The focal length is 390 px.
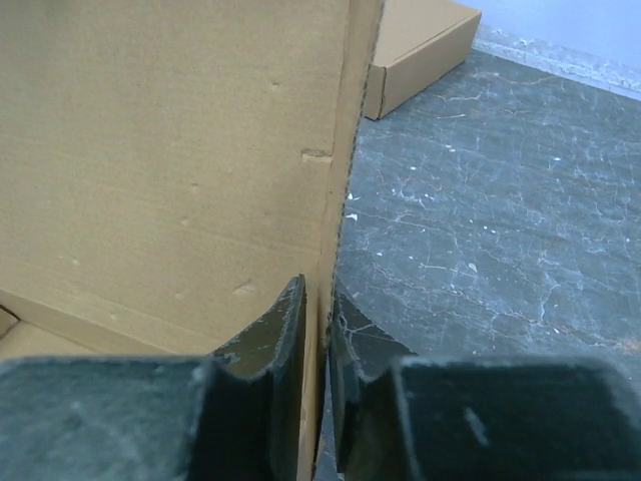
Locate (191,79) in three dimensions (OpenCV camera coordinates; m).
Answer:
(-0.049, -0.062, 0.148)

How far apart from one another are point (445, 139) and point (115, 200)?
1.121 feet

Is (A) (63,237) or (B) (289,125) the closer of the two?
(B) (289,125)

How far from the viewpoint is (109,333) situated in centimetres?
23.6

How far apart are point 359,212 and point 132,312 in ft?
0.691

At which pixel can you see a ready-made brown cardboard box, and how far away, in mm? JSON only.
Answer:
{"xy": [421, 50], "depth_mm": 415}

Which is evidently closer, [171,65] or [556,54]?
[171,65]

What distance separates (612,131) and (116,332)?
20.19 inches

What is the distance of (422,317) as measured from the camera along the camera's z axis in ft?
0.972

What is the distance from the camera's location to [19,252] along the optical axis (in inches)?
8.95

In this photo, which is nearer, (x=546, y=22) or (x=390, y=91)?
(x=390, y=91)

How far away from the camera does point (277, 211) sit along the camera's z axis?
0.519 ft

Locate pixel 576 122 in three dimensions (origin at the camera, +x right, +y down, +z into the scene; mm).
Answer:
(288, -134, 435)

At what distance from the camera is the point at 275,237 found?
0.163 metres

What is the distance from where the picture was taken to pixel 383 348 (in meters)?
0.082

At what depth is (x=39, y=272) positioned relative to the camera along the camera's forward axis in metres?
0.229

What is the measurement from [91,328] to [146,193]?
0.387ft

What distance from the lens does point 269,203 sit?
6.22 inches
